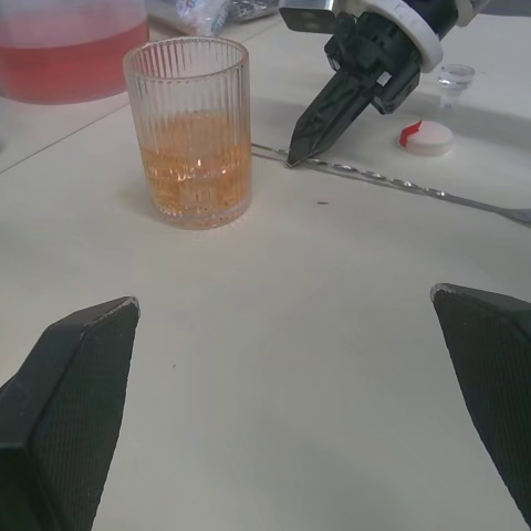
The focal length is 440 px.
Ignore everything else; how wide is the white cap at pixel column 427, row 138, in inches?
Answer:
Best guess: 1.5 in.
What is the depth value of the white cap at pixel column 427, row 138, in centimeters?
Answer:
Roughly 32.6 cm.
